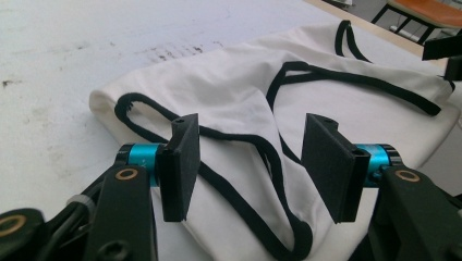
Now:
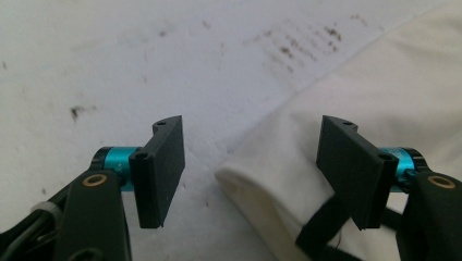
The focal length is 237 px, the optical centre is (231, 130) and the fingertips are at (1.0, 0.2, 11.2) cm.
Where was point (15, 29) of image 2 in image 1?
out of view
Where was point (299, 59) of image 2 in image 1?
[169, 60]
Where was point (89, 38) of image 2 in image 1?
[26, 48]
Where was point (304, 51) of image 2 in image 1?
[175, 57]
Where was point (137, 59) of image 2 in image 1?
[58, 59]
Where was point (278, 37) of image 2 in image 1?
[159, 51]
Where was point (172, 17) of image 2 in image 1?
[90, 40]
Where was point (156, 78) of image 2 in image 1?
[69, 69]
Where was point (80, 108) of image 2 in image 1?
[9, 81]
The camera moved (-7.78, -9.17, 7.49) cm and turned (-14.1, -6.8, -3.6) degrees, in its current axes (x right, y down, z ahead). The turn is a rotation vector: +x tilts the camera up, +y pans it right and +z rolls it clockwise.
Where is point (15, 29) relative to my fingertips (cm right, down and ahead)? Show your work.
Same point in image 1: out of view, so can't triangulate
Depth by eye: about 15.5 cm
Right of the camera = (x - centre x) * depth / focal length = (15 - 231) * 15.5 / 237 = -14.1 cm
Down from the camera = (y - centre y) * depth / focal length = (29 - 130) * 15.5 / 237 = -6.6 cm
From the fingertips = (right, down, depth) - fingertips = (-14.1, -6.6, 15.5) - (1.0, 0.2, 11.2) = (-15.1, -6.8, 4.3) cm
Between the fingers? no
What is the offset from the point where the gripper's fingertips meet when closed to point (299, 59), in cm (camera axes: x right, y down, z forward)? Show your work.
Same point in image 1: (169, 60)
Lens distortion: small
With the camera's turn undone = (169, 60) rotated by (14.1, 6.8, 3.6) degrees = (200, -11)
Parallax in x = 200 - 299 = -99 px
Pixels from centre = 200 - 231 = -31 px
Depth = (focal length * move right - pixels from centre * move ahead) / parallax = (237 * (-7.78) - (-31) * 7.49) / (-99) = (-1843.86 - (-232.19)) / (-99) = -1611.67 / (-99) = 16.3 cm
Right of the camera = (x - centre x) * depth / focal length = (299 - 231) * 16.3 / 237 = 4.7 cm
Down from the camera = (y - centre y) * depth / focal length = (59 - 130) * 16.3 / 237 = -4.9 cm
From the fingertips = (right, down, depth) - fingertips = (4.7, -4.9, 16.3) - (1.0, 0.2, 11.2) = (3.7, -5.1, 5.1) cm
Between the fingers? no
